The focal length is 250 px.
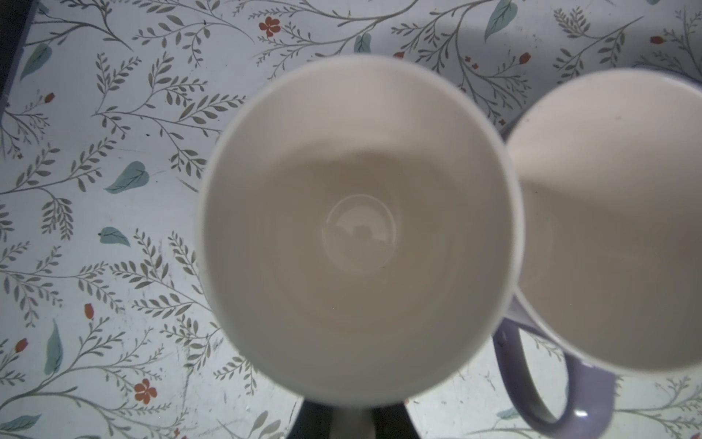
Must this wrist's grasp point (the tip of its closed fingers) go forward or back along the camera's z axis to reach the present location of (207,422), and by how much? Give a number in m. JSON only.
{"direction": "forward", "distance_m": 0.063}

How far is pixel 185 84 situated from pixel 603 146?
0.248 meters

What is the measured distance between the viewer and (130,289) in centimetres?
16.7

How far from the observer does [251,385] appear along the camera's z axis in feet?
0.517

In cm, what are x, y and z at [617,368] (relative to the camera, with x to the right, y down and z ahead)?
(7.6, 4.0, 7.1)

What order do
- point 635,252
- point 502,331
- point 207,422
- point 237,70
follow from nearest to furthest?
point 635,252, point 502,331, point 207,422, point 237,70

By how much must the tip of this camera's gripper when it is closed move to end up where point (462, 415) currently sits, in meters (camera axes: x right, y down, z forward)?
(0.069, 0.061, 0.057)

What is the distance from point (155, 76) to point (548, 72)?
0.915 feet

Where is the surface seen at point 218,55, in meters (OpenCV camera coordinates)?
(-0.097, -0.112, 0.180)

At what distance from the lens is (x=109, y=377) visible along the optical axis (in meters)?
0.162

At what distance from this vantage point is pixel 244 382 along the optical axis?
15.8cm

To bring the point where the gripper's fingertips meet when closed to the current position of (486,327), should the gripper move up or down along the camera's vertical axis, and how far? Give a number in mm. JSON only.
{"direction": "up", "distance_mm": 27}

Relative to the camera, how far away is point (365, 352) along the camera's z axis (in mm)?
76

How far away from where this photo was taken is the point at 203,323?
0.162 m

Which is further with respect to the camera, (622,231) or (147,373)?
(147,373)

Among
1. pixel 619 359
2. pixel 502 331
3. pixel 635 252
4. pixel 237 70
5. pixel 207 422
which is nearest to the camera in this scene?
pixel 619 359

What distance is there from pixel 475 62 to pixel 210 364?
10.22 inches

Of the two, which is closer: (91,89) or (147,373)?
(147,373)

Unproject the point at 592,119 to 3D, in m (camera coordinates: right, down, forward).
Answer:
(0.094, -0.037, 0.096)

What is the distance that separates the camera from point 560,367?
0.152 meters

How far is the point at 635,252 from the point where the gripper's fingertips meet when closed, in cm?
13.0

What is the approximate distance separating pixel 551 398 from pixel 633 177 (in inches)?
5.03

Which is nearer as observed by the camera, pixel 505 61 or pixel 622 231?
pixel 622 231

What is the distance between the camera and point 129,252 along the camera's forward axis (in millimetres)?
169

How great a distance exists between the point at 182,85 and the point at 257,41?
62mm

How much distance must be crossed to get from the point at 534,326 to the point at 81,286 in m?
0.260

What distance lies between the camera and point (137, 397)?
0.160m
